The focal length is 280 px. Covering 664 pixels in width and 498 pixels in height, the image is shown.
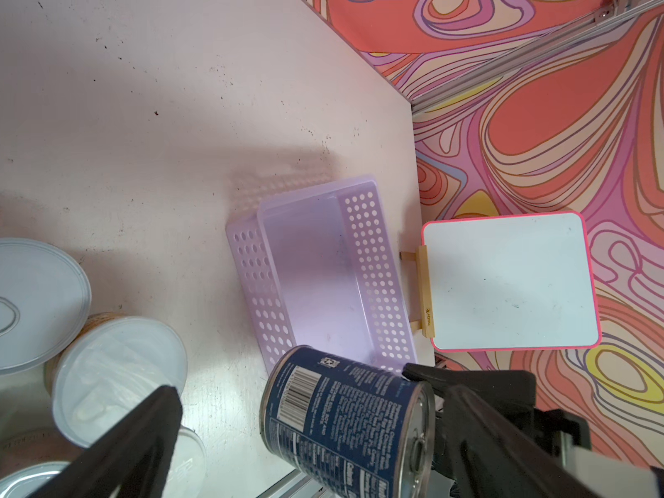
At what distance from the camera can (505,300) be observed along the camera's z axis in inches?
25.75

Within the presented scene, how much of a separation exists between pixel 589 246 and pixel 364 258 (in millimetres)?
531

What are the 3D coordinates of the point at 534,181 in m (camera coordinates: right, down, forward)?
(0.489, -0.154, 0.719)

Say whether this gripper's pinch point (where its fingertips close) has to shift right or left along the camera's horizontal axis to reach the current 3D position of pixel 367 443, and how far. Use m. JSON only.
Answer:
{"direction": "right", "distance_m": 0.028}

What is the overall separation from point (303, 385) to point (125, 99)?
11.75 inches

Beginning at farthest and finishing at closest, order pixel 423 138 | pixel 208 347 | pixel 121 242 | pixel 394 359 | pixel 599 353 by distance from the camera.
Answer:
pixel 423 138 > pixel 599 353 > pixel 394 359 > pixel 208 347 > pixel 121 242

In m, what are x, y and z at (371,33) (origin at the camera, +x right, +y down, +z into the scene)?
(0.085, -0.448, 0.621)

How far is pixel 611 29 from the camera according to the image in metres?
0.64

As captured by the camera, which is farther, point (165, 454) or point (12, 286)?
point (12, 286)

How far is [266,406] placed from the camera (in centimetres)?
20.8

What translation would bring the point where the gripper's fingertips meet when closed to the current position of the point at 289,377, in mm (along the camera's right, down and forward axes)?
(-25, 42, 115)

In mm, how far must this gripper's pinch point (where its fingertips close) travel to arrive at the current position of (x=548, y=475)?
62

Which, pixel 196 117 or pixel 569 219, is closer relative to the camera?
pixel 196 117

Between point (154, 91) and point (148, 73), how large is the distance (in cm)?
1.8

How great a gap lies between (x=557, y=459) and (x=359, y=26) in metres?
0.71

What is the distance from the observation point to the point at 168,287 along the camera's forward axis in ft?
0.89

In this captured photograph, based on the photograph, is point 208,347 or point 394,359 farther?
point 394,359

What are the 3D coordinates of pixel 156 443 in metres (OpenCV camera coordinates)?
(-0.053, 0.055, 0.080)

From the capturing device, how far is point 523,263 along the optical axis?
2.161 ft

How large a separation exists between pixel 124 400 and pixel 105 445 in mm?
139

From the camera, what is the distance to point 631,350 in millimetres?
623

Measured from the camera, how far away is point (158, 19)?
287mm

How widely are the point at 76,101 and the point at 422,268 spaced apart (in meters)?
0.63

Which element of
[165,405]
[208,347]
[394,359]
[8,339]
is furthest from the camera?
[394,359]

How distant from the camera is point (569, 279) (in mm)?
652

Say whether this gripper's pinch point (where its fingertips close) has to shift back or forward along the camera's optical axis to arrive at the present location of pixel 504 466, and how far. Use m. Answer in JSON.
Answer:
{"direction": "back", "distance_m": 0.024}

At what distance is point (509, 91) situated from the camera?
74.8 cm
